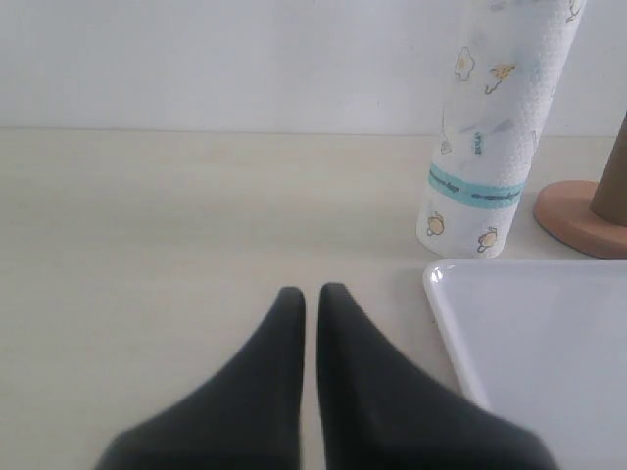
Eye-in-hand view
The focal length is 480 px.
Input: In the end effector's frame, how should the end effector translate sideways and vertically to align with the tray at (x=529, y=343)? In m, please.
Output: 0.16 metres right, 0.14 metres down
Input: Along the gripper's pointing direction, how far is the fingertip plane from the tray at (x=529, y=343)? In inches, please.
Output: 8 inches
